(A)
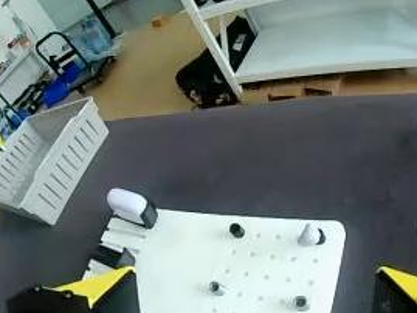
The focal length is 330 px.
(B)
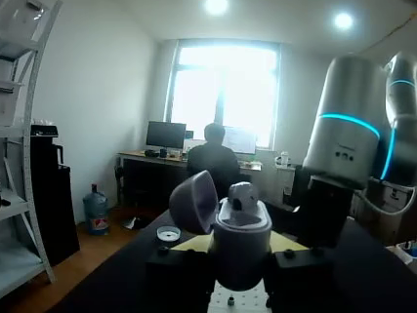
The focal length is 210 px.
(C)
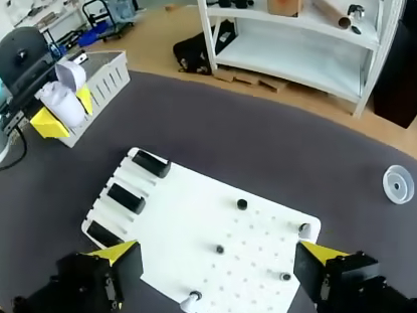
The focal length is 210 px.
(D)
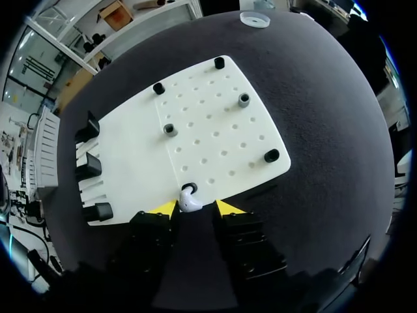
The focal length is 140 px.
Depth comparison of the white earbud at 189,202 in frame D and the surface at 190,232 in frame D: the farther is the surface at 190,232 in frame D.
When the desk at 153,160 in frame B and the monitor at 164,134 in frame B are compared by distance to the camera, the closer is the desk.
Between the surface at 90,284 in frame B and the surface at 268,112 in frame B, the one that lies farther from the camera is the surface at 268,112 in frame B.
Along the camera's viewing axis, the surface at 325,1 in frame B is 1.40 m out.
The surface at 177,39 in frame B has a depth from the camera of 2.90 m.
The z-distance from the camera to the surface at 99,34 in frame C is 2.63 m.
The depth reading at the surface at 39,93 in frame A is 3.82 m.
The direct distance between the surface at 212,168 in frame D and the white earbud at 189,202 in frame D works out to 0.04 m.
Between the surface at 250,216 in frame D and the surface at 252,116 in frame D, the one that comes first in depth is the surface at 250,216 in frame D.
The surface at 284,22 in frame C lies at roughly 0.97 m from the camera.
